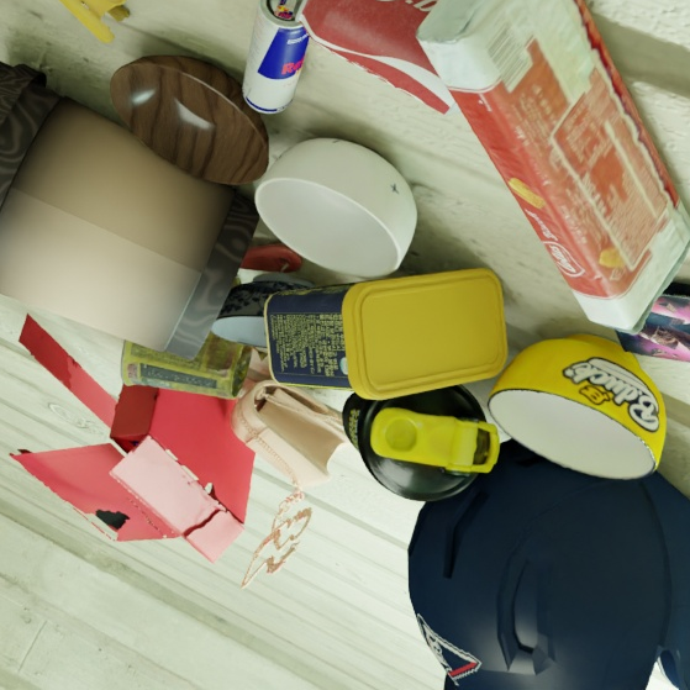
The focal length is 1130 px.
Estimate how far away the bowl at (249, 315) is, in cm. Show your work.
Edge pixels: (282, 273), (229, 341)
Physical size parallel to the image plane: about 7.1 cm
Apparent size = sqrt((282 - 229)^2 + (341 - 273)^2) = 86 px
Distance from the camera = focal length * physical size / apparent size = 1130 * 7.1 / 86 = 93.3 cm
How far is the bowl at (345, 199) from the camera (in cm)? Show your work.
Edge pixels: (255, 204), (416, 205)
Physical size parallel to the image plane: about 10.6 cm
Apparent size = sqrt((416 - 255)^2 + (205 - 204)^2) = 161 px
Distance from the camera = focal length * physical size / apparent size = 1130 * 10.6 / 161 = 74.4 cm
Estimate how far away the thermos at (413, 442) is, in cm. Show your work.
Edge pixels: (348, 437), (499, 437)
Physical size parallel to the image plane: about 12.1 cm
Apparent size = 499 - 348 = 151 px
Distance from the camera = focal length * physical size / apparent size = 1130 * 12.1 / 151 = 90.5 cm
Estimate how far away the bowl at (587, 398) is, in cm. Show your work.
Edge pixels: (487, 406), (665, 406)
Physical size parallel to the image plane: about 12.3 cm
Apparent size = 665 - 487 = 178 px
Distance from the camera = focal length * physical size / apparent size = 1130 * 12.3 / 178 = 78.1 cm
